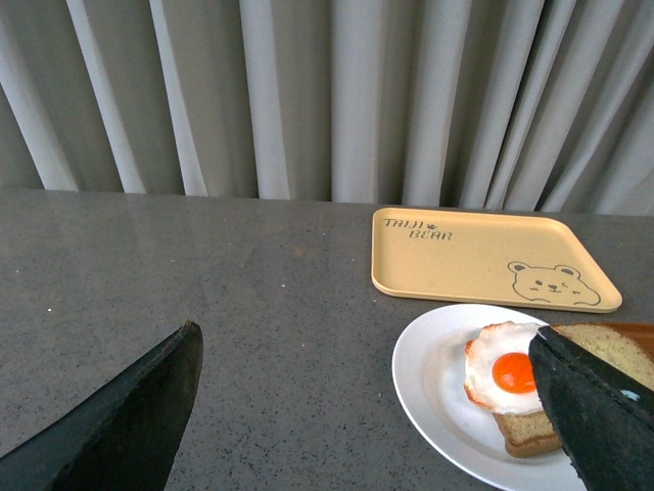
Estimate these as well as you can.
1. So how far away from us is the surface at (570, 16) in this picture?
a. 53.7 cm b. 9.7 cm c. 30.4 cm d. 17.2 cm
a
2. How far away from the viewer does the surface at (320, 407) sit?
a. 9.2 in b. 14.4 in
b
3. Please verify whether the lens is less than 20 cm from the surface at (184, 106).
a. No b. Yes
a
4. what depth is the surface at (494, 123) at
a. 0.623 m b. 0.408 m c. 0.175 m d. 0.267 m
a
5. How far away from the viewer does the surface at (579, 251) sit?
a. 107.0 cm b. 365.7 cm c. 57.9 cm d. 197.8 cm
c
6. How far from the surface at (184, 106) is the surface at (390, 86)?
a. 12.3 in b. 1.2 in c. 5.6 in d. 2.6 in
a
